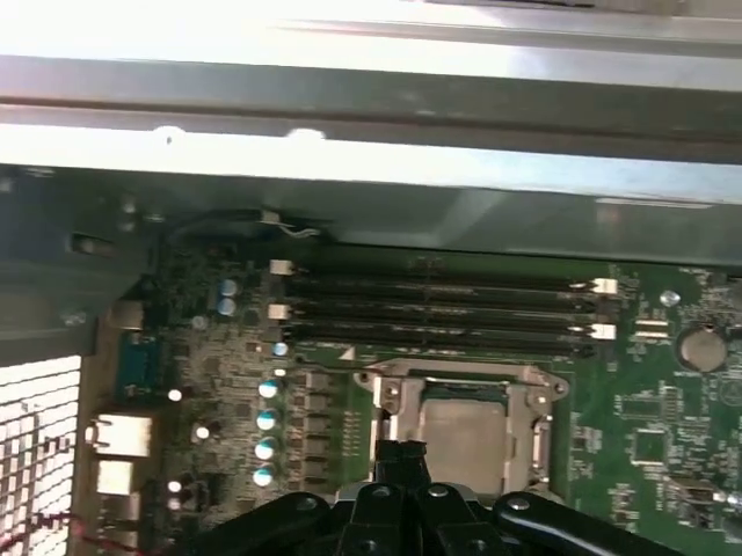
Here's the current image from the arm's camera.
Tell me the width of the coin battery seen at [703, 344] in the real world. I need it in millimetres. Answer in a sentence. The width across the coin battery seen at [703, 344] works out to 23 millimetres.
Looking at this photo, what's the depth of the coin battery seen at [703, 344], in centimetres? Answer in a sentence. Along the camera's viewing axis, the coin battery seen at [703, 344] is 21.5 centimetres out.
